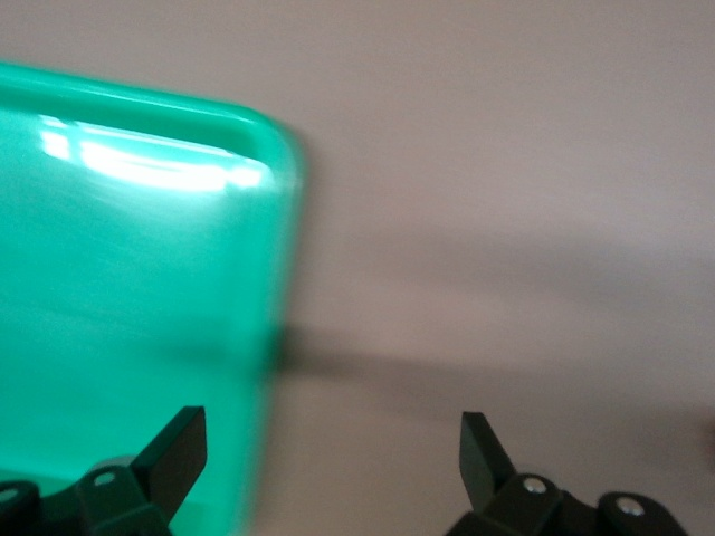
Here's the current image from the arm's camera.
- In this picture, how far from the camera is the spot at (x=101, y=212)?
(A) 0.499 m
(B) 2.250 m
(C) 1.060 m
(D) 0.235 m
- D
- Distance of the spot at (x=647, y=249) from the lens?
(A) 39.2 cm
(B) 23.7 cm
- B
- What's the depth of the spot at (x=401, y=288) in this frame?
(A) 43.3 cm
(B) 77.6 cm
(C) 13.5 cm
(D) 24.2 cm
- D
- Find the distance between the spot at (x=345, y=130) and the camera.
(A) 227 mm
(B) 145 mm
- A
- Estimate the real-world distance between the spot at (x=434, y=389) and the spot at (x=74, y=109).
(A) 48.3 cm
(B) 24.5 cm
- B
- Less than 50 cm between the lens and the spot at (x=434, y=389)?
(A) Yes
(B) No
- A
